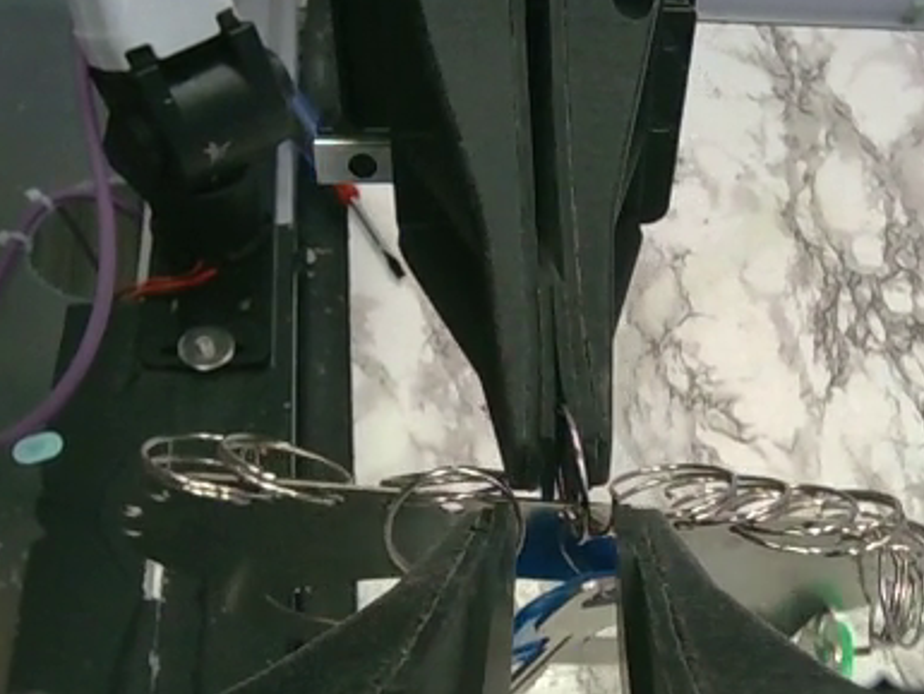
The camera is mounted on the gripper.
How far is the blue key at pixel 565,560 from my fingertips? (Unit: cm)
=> 1.4 cm
